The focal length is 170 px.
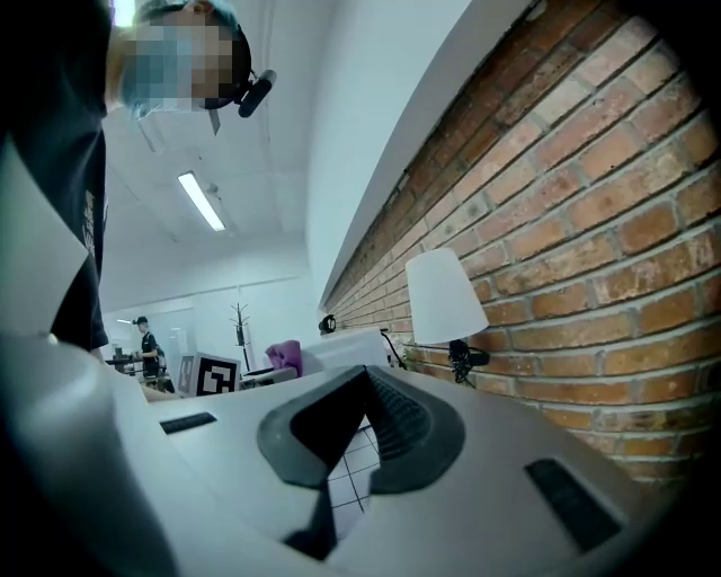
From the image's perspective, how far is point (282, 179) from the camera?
2032 millimetres

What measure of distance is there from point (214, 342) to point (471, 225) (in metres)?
3.726

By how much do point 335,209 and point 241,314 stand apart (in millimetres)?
2909

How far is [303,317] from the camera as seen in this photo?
9.970 ft

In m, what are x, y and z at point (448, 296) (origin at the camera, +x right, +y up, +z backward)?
(0.150, -0.024, -0.286)

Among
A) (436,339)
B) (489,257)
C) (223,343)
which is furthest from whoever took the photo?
(223,343)

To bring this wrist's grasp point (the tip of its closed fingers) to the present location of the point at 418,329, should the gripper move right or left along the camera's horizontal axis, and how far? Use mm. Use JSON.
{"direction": "right", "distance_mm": 115}

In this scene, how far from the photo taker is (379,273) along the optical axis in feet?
2.745

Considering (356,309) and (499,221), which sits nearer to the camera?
(499,221)

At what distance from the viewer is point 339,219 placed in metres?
0.831

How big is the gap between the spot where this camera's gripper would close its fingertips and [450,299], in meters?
0.239

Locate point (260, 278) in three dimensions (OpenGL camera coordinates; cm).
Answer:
(-199.6, 8.5, -296.0)

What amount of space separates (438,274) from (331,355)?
29.7cm

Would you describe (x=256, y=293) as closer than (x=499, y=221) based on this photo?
No

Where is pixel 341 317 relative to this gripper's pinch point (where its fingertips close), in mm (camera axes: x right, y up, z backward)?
(-250, -321, -1741)

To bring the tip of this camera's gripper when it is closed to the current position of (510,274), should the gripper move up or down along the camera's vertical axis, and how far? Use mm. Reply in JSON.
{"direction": "up", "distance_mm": 71}

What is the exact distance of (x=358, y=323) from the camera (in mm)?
1283

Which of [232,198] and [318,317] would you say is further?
[318,317]

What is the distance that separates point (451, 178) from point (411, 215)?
0.189m

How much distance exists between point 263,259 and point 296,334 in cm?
160.6

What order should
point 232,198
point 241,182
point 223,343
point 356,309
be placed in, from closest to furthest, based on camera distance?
point 356,309, point 241,182, point 232,198, point 223,343

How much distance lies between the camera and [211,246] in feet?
9.038

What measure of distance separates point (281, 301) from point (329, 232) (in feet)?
7.915

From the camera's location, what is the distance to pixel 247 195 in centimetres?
208.4

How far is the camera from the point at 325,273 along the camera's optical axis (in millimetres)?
1555

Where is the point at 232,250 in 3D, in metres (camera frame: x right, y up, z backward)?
(-2.673, 0.658, -2.899)

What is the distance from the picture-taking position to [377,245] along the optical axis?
2.638 feet
